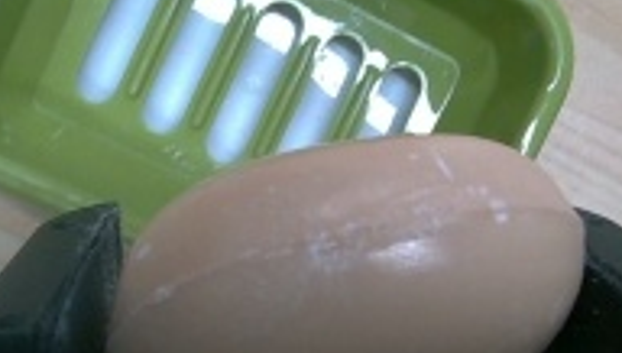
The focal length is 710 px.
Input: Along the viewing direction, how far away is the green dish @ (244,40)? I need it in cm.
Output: Its depth is about 18.0 cm.
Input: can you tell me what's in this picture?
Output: a smooth tan oval bar that looks like soap sits between dark gripper fingers, with a green slotted dish behind it on a light wooden surface.
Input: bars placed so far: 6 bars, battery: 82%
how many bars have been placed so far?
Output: 6 bars
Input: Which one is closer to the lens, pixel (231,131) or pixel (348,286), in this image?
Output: That would be pixel (348,286).
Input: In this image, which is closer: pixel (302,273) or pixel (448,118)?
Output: It's pixel (302,273).
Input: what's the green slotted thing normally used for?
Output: it's normally used to hold a bar of soap and let the water drain off.
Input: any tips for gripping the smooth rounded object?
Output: grip it gently but firmly, it may be slippery
